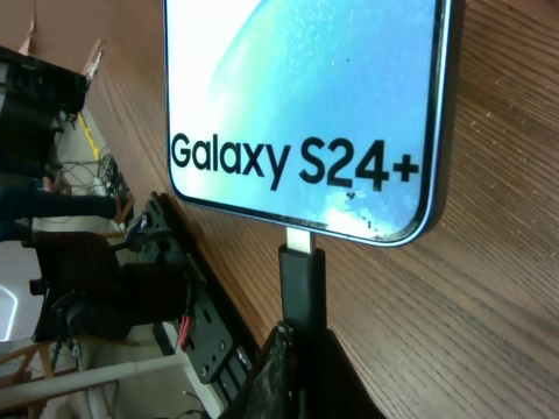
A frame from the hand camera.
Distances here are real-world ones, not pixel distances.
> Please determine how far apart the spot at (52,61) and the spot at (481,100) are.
30.4 in
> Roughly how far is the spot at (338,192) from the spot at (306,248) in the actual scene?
0.7 in
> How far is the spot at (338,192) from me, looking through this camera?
2.8 in
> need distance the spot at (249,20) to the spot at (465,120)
8.8 in
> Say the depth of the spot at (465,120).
10.1 in
